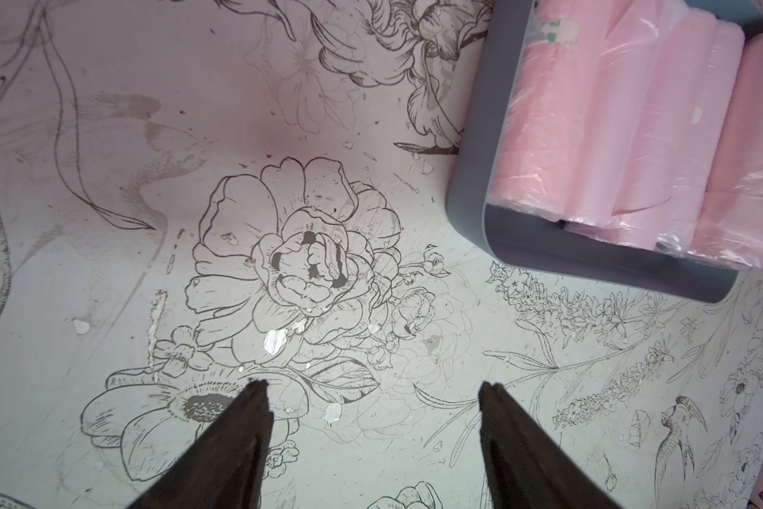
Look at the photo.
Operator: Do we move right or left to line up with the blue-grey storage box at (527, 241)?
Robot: right
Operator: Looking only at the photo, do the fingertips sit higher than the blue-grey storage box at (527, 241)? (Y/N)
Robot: N.
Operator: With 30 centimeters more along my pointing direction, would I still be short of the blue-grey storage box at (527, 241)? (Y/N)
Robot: N.
